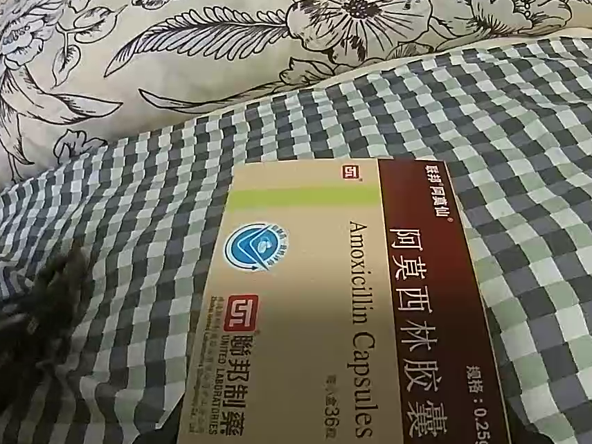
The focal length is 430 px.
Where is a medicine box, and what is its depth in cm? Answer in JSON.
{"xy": [345, 318], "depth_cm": 9.9}
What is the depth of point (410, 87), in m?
0.23
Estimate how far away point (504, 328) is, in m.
0.12
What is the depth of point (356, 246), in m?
0.11
